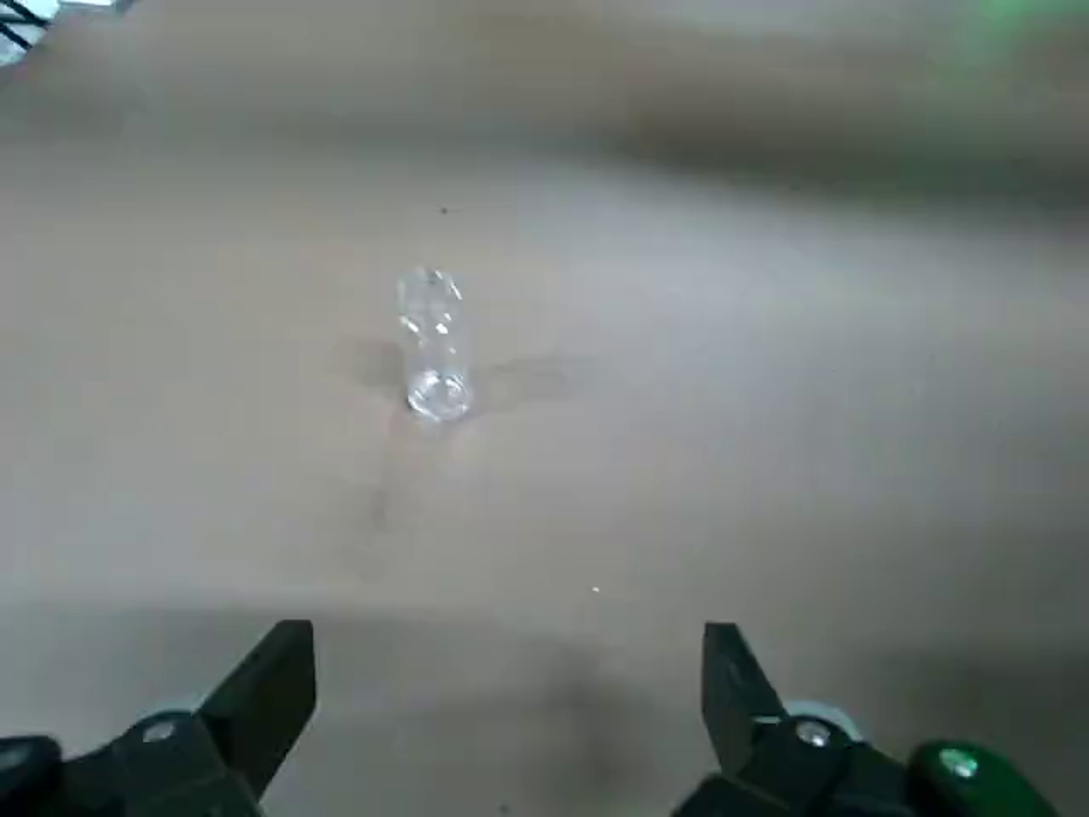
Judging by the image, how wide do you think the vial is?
0.031 meters
